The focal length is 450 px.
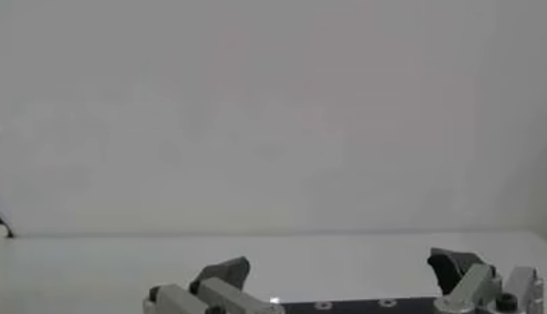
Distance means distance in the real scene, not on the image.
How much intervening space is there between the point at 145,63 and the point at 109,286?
0.863 ft

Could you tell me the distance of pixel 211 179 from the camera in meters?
0.59

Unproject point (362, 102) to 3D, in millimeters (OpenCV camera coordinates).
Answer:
(110, -67, 544)

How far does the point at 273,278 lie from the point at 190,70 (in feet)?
0.88

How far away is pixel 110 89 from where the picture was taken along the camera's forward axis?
1.897 feet

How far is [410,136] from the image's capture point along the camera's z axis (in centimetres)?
54.7

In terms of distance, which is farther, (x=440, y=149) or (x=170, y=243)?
(x=170, y=243)

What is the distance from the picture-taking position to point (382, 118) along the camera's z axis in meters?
0.55

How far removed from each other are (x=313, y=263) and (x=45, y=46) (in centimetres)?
42.0

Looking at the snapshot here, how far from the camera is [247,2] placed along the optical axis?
20.80 inches

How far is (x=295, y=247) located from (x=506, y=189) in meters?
0.28

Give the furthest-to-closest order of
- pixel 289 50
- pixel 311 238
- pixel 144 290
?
pixel 311 238 > pixel 289 50 > pixel 144 290

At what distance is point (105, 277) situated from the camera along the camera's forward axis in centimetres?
51.8

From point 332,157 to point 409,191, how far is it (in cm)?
11.0

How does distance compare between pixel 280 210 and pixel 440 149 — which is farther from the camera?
pixel 280 210

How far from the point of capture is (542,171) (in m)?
0.54

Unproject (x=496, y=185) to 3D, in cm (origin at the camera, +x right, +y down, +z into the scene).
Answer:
(28.9, 3.7, 55.0)

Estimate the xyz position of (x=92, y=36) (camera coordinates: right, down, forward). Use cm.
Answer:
(-21.8, -14.6, 56.3)

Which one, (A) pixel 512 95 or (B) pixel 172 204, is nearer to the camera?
(A) pixel 512 95

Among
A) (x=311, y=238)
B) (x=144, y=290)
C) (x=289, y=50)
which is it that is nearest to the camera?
(x=144, y=290)

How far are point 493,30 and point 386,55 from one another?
129mm

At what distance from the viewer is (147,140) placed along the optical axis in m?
0.59

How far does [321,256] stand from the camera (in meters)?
0.53
